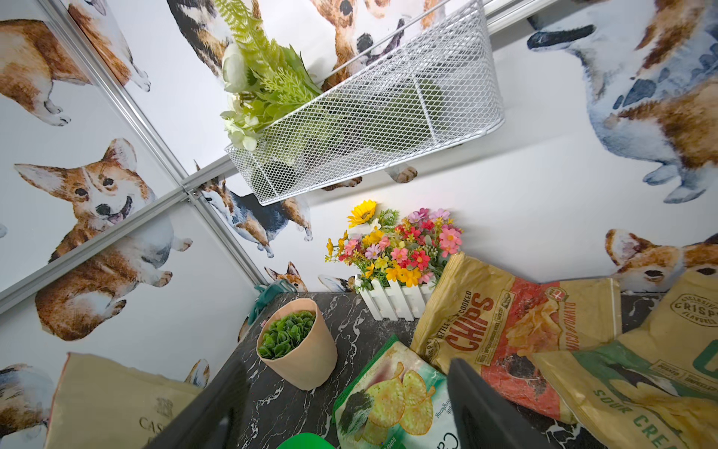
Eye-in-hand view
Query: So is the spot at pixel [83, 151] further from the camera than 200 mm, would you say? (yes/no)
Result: Yes.
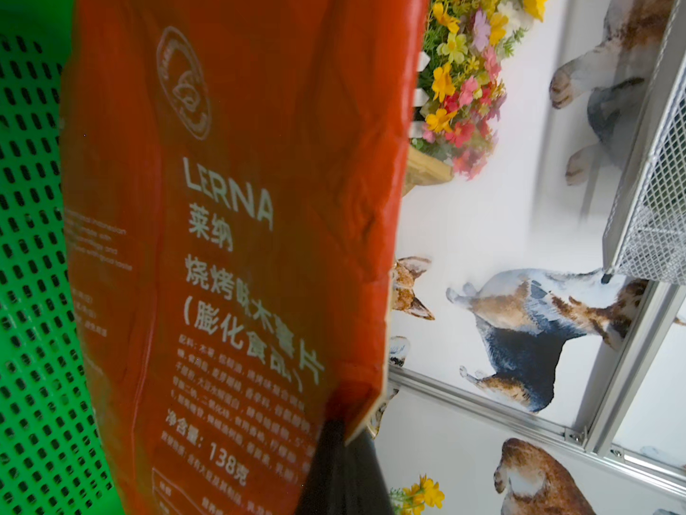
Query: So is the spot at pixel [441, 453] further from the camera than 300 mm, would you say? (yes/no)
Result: Yes.
